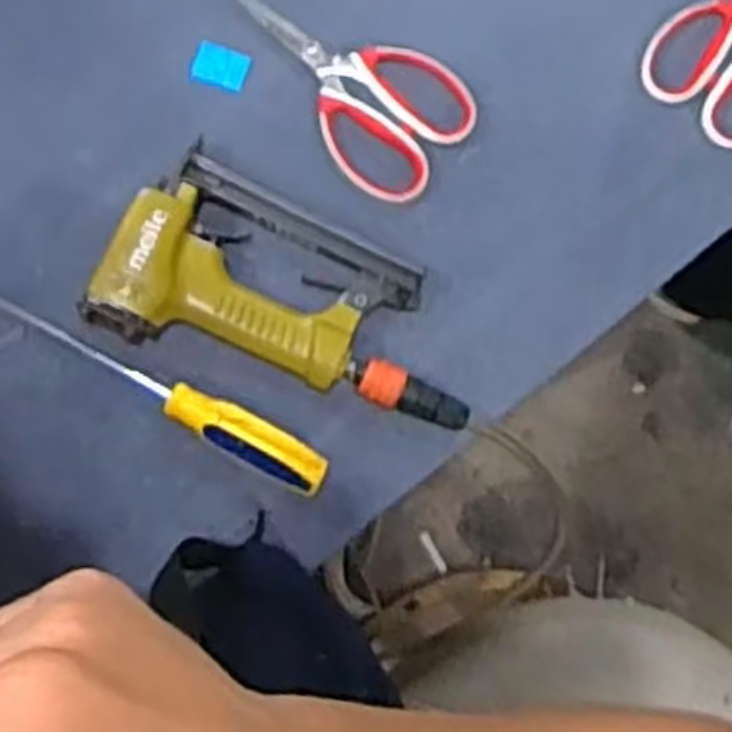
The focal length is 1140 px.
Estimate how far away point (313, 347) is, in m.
0.74
